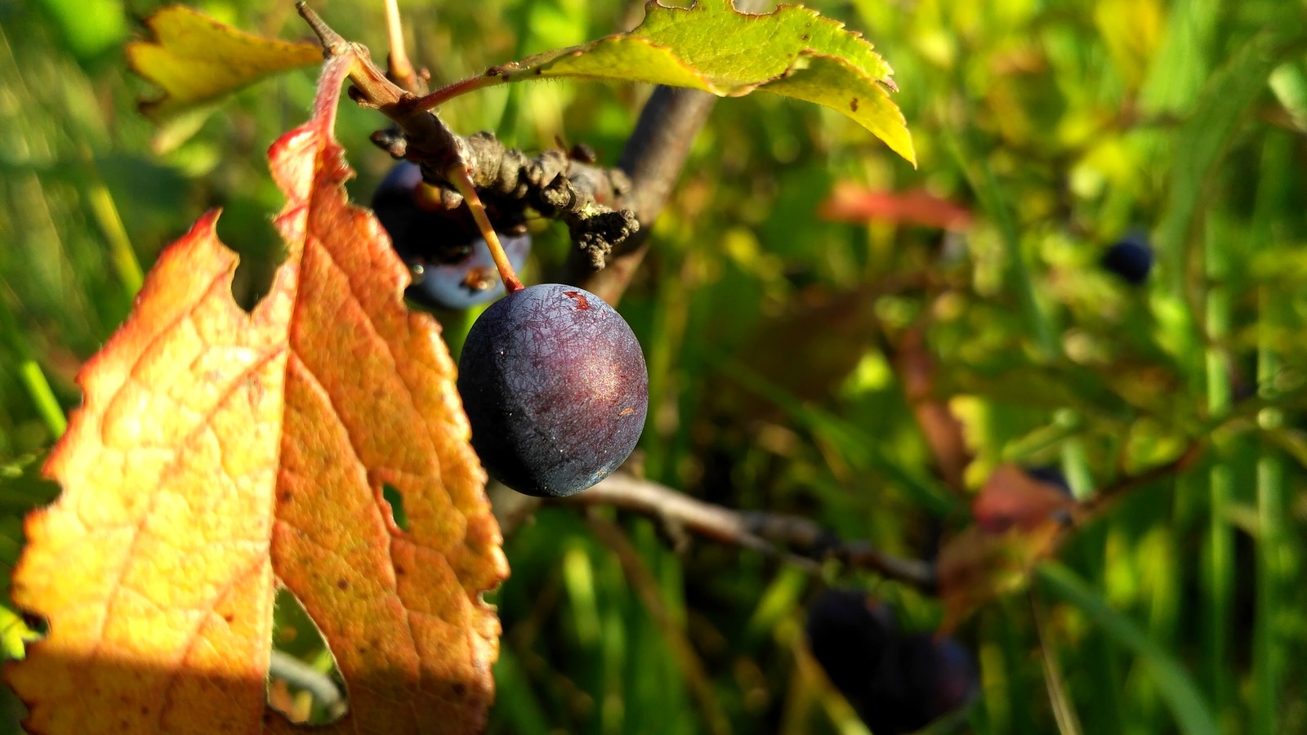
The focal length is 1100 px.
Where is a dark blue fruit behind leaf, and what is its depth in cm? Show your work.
Pixel: (553, 389)
Endpoints: (546, 284), (561, 496)
Span in the image = √((561 − 546)² + (496 − 284)²) = 213 px
True span ≈ 1.2 cm
Depth = focal length × true span ÷ span in the image = 1100 × 1.2 ÷ 213 = 6.2 cm
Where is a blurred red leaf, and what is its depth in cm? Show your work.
Pixel: (1001, 541)
Endpoints: (941, 632), (1047, 484)
Span in the image = √((1047 − 941)² + (632 − 484)²) = 182 px
True span ≈ 1.7 cm
Depth = focal length × true span ÷ span in the image = 1100 × 1.7 ÷ 182 = 10.3 cm
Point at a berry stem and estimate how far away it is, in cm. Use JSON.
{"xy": [483, 225], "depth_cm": 6.0}
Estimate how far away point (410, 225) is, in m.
0.075
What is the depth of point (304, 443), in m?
0.056
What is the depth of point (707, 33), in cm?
5.6
